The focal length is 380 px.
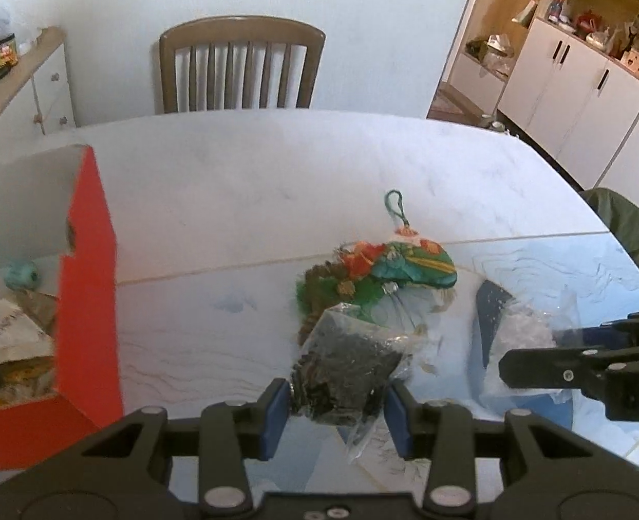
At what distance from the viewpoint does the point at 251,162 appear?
44.9 cm

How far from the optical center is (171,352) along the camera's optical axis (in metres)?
0.273

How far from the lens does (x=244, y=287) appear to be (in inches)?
12.79

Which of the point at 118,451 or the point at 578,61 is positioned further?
the point at 578,61

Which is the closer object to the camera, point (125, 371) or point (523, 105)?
point (125, 371)

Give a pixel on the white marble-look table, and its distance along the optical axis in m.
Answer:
[224,187], 0.411 m

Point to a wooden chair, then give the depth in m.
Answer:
(243,30), 0.899 m

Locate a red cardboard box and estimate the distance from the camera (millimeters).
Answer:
(90, 297), 218 millimeters

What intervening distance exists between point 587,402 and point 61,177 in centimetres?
52.4

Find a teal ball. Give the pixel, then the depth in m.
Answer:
(21, 275), 0.266 m

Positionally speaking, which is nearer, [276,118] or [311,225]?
[311,225]

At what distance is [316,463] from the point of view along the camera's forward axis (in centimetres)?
23.3

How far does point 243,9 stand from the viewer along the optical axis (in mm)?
946

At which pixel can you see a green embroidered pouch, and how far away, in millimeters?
(419, 267), 327 millimeters

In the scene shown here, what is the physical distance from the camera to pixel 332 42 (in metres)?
1.116

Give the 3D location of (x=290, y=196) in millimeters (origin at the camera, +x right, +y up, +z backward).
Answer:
(-31, 69, -416)

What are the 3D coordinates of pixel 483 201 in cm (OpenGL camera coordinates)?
(21.9, 8.2, -48.3)

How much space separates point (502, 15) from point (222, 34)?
100.12 inches

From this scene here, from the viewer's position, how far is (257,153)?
1.526 ft

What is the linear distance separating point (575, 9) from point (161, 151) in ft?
9.392

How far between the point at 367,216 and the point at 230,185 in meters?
0.155

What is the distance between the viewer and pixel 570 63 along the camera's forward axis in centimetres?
176.1
